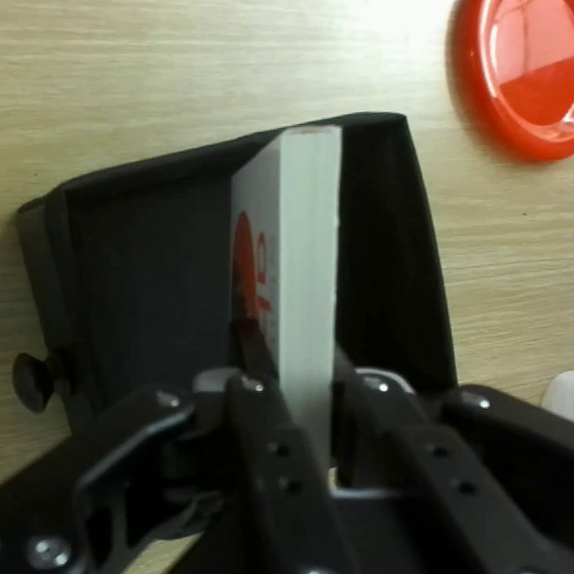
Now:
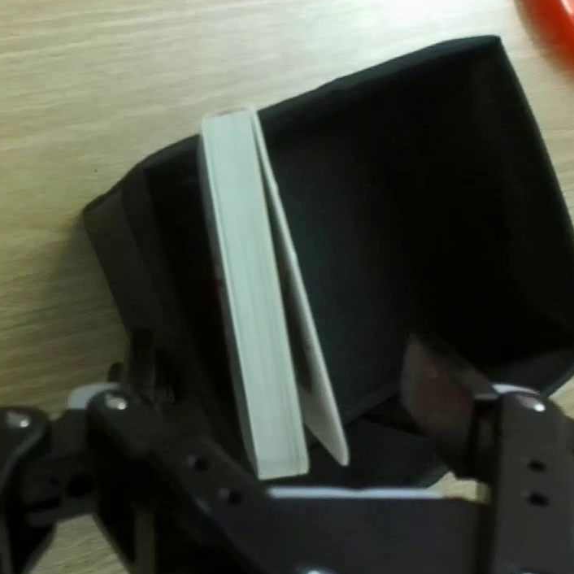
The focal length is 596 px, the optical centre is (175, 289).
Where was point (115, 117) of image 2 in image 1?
[62, 128]
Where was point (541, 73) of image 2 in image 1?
[461, 143]
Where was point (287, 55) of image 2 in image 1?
[230, 95]
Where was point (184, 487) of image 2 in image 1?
on the gripper
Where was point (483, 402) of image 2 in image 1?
on the gripper
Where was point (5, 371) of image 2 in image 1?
out of view
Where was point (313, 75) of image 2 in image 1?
[251, 116]
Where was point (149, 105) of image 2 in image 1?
[95, 122]
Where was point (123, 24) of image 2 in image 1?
[81, 45]
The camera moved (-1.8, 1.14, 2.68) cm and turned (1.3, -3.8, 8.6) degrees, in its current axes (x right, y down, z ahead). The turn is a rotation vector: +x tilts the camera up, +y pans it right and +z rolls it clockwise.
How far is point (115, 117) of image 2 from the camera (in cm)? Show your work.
Match in image 1: (62, 128)
Lens distortion: small
Without the rotation = (62, 128) rotated by (-1.3, 3.8, -8.6) degrees = (82, 160)
Disparity in y = 160 - 117 = 43 px
Pixels from centre = 160 - 289 = -129 px
Depth = (focal length * move down - pixels from centre * move ahead) / disparity = (596 * 1.14 - (-129) * 2.68) / 43 = (679.44 - (-345.72)) / 43 = 1025.16 / 43 = 23.8 cm
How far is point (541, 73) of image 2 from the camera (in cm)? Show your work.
Match in image 1: (461, 143)
Lens distortion: small
Without the rotation = (461, 143) rotated by (-1.3, 3.8, -8.6) degrees = (484, 107)
Disparity in x = 484 - 541 = -57 px
Pixels from centre = 484 - 175 = 309 px
Depth = (focal length * move right - pixels from centre * move ahead) / disparity = (596 * (-1.8) - 309 * 2.68) / (-57) = (-1072.8 - 828.12) / (-57) = -1900.92 / (-57) = 33.3 cm
